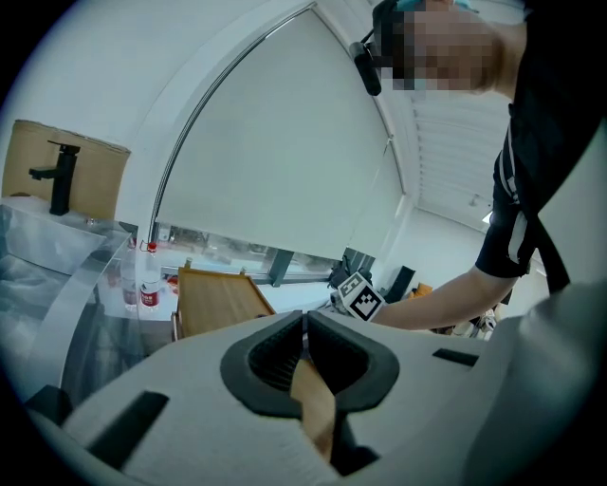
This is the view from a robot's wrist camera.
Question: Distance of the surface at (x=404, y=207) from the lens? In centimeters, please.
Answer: approximately 296.1 centimeters

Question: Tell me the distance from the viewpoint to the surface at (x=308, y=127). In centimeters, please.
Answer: approximately 80.8 centimeters

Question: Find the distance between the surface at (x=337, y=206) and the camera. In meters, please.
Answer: approximately 1.302 meters

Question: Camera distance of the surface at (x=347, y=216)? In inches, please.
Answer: approximately 58.6 inches

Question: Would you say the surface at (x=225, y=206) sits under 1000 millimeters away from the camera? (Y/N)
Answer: Y

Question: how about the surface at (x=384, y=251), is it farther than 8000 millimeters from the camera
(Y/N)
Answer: N

